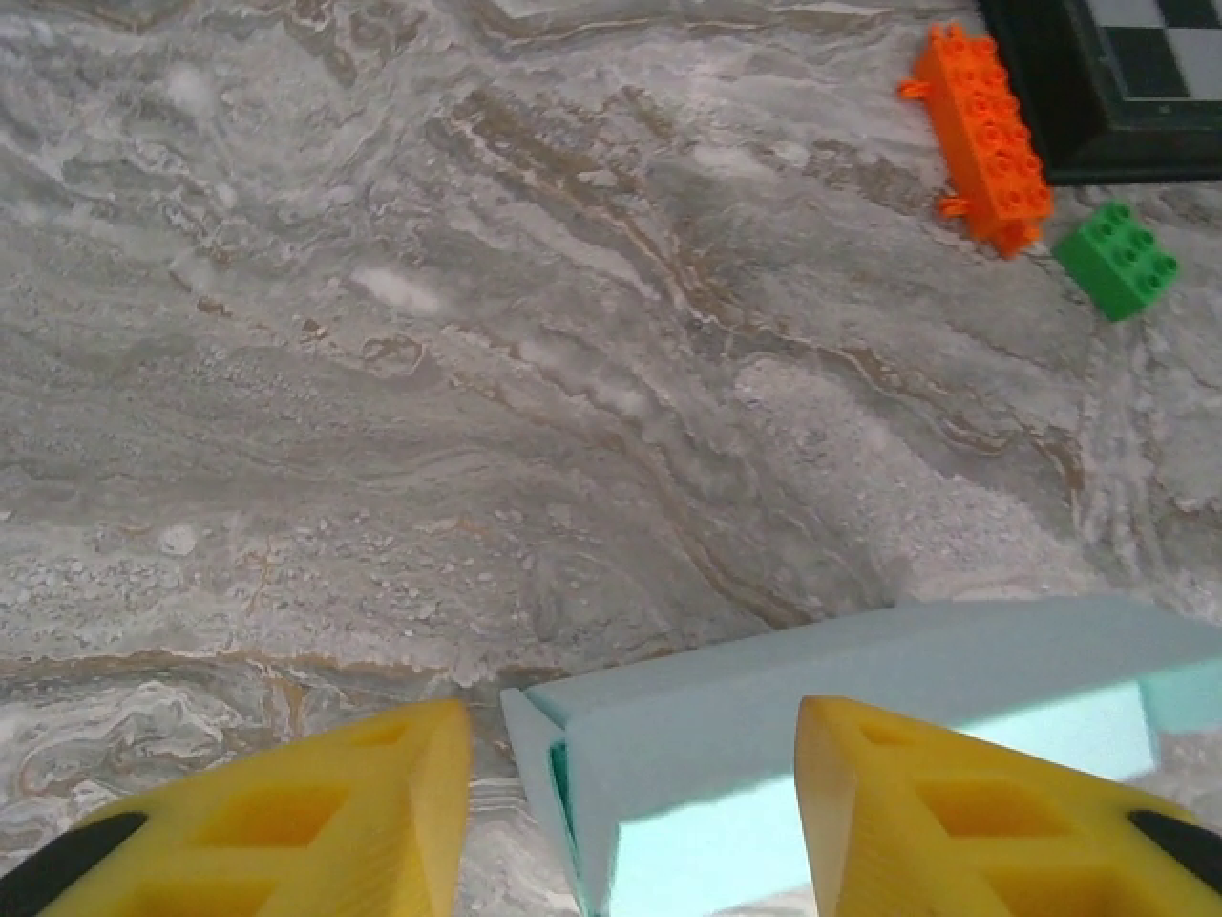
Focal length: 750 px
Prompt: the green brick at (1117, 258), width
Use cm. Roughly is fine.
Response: approx. 5 centimetres

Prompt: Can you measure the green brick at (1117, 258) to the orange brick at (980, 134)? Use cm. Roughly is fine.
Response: approx. 9 centimetres

